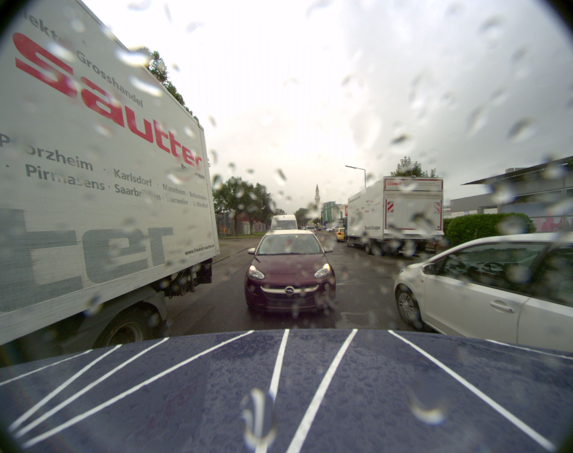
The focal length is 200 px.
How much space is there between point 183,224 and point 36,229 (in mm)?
1785

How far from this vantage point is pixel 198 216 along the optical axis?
11.9 feet

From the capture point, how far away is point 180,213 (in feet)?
10.2

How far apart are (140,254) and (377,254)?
10431mm

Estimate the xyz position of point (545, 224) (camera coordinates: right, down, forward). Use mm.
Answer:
(16813, -265, 13108)

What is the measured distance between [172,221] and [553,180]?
2102 centimetres

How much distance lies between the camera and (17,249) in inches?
49.0

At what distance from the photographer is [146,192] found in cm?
242

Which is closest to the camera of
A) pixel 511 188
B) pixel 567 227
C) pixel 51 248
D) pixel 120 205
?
pixel 51 248

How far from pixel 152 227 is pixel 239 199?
1038 inches

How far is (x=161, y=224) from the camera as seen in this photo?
2667 mm

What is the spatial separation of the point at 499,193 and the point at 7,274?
78.1ft

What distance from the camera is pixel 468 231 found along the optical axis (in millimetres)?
10889

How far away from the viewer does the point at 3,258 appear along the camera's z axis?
119 centimetres

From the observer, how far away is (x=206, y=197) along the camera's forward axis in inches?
160

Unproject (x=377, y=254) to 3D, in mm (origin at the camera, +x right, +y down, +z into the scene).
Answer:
(4700, 1328, 10496)

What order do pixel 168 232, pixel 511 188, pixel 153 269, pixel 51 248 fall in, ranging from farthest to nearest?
pixel 511 188, pixel 168 232, pixel 153 269, pixel 51 248

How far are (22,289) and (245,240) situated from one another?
1023 inches

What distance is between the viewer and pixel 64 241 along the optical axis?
150cm

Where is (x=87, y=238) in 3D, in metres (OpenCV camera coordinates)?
(-1.66, 0.08, 1.67)

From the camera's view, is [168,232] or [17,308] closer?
[17,308]

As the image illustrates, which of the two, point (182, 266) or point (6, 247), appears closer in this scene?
point (6, 247)

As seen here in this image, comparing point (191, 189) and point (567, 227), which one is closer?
point (191, 189)
